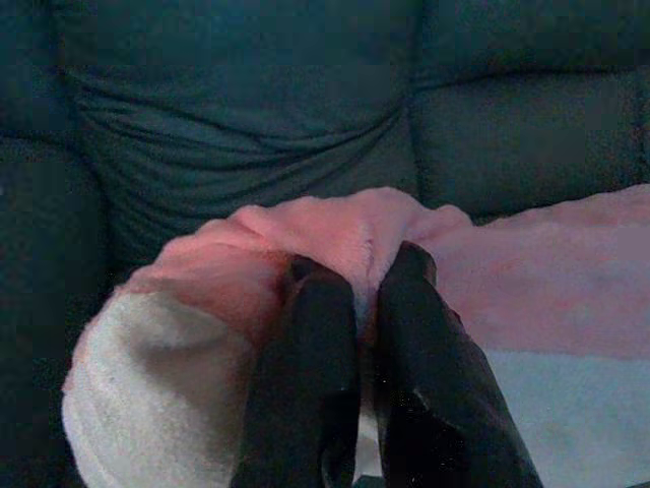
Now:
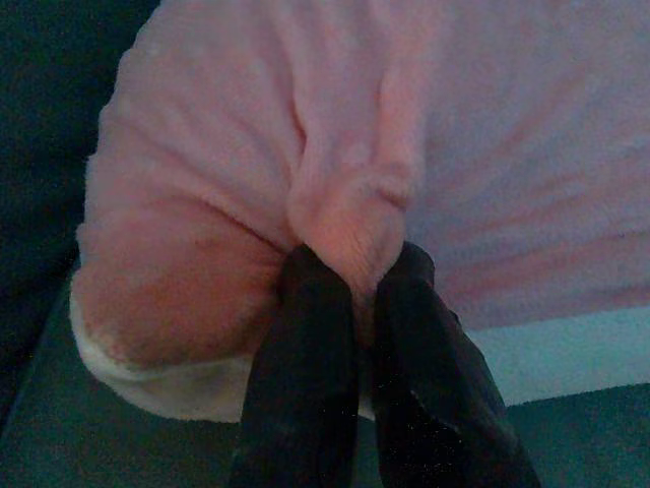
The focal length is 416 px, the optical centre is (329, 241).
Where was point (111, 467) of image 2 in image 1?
out of view
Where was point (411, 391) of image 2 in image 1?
on the gripper
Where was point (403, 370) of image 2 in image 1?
on the gripper
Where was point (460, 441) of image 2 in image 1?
on the gripper
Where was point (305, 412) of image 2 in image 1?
on the gripper
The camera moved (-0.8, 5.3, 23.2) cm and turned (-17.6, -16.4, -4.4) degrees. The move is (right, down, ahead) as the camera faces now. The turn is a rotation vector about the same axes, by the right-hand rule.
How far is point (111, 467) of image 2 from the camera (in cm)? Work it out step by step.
In image 1: out of view, so can't triangulate
Depth by eye ≈ 13.2 cm
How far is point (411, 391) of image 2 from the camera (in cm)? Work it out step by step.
In image 1: it moves with the camera, so can't triangulate
Depth by eye ≈ 5.9 cm
